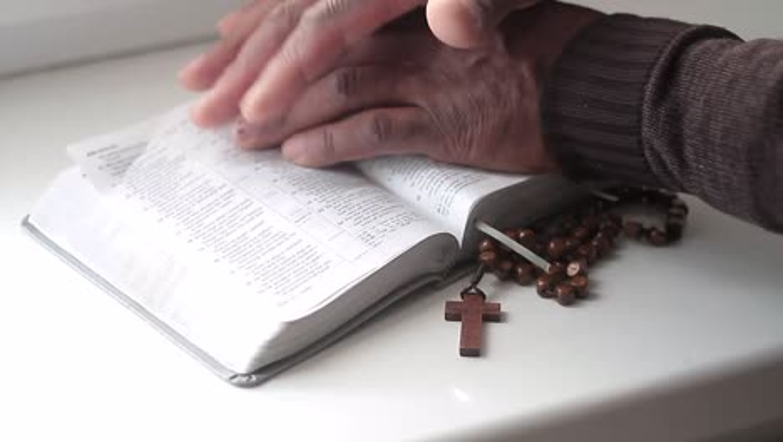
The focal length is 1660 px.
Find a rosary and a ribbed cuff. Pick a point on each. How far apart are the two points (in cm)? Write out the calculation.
Rosary: at (561, 253), depth: about 73.9 cm
Ribbed cuff: at (606, 97), depth: about 74.6 cm
Difference in the image plane: about 7.3 cm
Depth difference = 74.6 - 73.9 = 0.7 cm
Total distance = sqrt(difference in the image plane^2 + depth difference^2) = sqrt(7.3^2 + 0.7^2) = 7.3 cm
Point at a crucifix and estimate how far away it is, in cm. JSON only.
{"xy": [472, 317], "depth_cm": 70.7}
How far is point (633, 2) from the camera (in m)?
0.982
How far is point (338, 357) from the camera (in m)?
0.695
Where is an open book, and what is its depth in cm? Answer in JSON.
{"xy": [266, 235], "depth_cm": 74.0}
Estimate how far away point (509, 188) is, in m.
0.754
